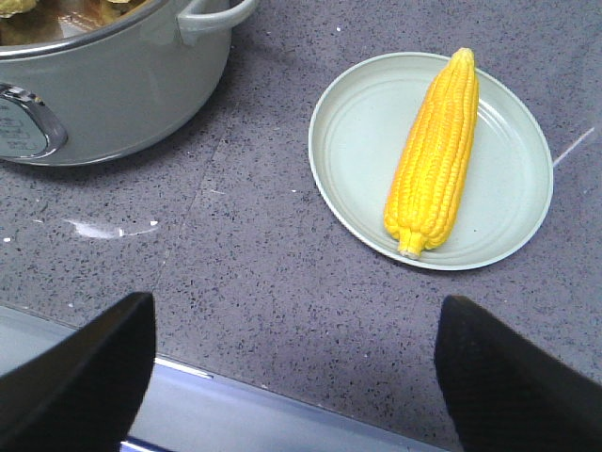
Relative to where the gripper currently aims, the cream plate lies 2.3 in to the right and 0.2 in up.
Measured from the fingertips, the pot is 8.8 in away.
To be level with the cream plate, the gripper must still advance 11.9 in.
